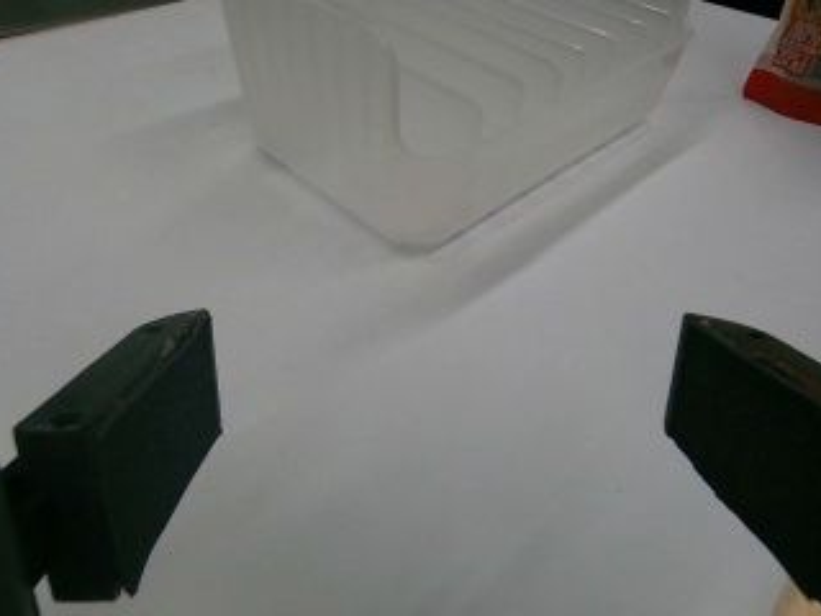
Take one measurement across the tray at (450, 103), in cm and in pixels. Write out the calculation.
Physical size: about 21.4 cm
Edge pixels: (252, 124), (634, 124)
Apparent size = 634 - 252 = 382 px
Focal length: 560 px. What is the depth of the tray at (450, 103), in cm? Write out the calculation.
Depth = focal length * physical size / apparent size = 560 * 21.4 / 382 = 31.4 cm
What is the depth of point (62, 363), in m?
0.196
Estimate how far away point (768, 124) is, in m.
0.349
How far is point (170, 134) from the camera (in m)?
0.303
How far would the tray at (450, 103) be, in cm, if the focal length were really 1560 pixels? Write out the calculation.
Depth = focal length * physical size / apparent size = 1560 * 21.4 / 382 = 87.4 cm
